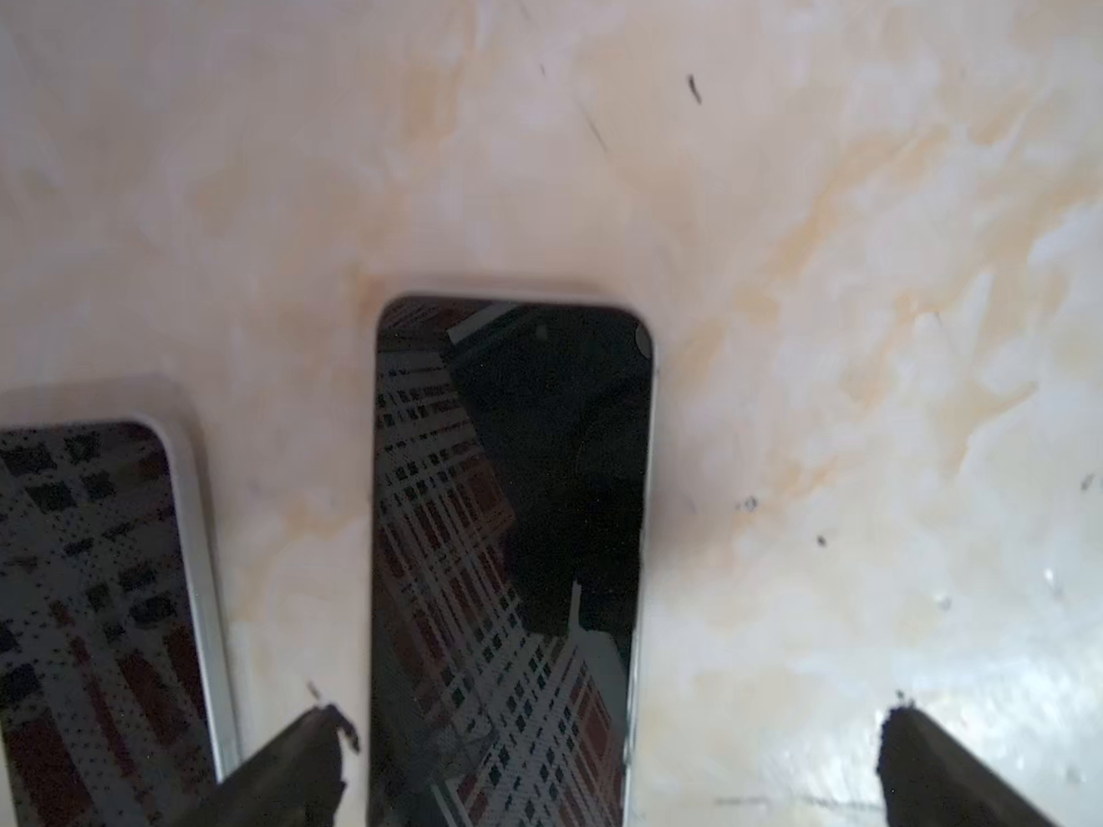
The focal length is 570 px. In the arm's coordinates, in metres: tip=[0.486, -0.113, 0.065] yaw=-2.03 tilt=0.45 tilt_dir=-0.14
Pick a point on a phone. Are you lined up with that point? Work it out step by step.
Phone: at (511, 388)
Where the gripper would land: (632, 636)
Error right in the picture ≈ -0.029 m
Error up in the picture ≈ 0.057 m
Picture right, in the arm's axes = (cos(yaw), sin(yaw)) = (cos(-2.03), sin(-2.03)) = (-0.443, -0.896)
Picture up, in the arm's axes = (-sin(yaw), cos(yaw)) = (0.896, -0.443)
Move = error right × picture right + error up × picture up = -0.029 × (-0.443, -0.896) + 0.057 × (0.896, -0.443) = (0.064, 0.001) m
Goal = tip + move = (0.486, -0.113) + (0.064, 0.001) = (0.550, -0.112) m
Length of the move = √(0.064² + 0.001²) = 0.064 m
Lined up (within 0.02 m)? 0.064 ≥ 0.02, so no
